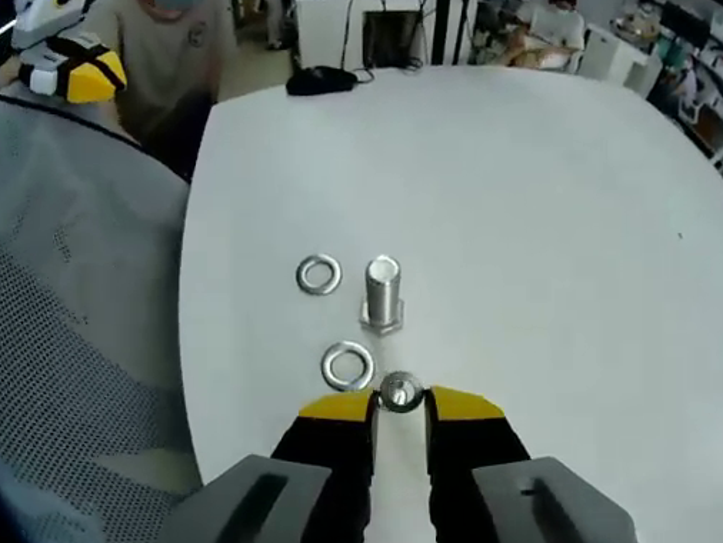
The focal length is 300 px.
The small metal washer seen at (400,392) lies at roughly 12.5 cm from the camera.
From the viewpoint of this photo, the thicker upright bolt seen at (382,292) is 16.5 cm away.
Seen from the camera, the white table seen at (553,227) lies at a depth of 25.5 cm.
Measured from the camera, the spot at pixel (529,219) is 26.2 cm away.
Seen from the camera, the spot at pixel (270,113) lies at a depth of 38.7 cm.
